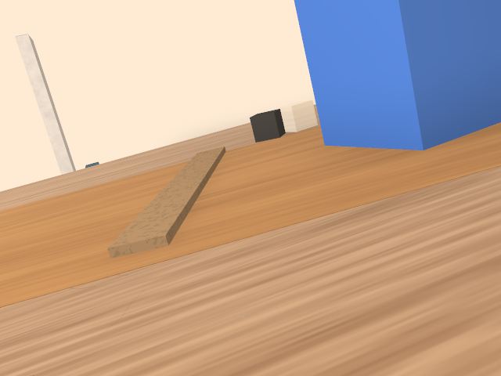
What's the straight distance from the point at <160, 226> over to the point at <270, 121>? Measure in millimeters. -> About 217mm
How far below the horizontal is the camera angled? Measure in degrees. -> About 12 deg
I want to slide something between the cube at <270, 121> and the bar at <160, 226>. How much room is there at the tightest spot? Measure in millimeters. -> About 27mm
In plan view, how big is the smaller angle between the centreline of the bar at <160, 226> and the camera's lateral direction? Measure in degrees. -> About 87 deg
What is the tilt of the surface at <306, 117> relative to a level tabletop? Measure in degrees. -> About 90 deg
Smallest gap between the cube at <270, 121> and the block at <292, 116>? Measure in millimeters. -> About 4mm
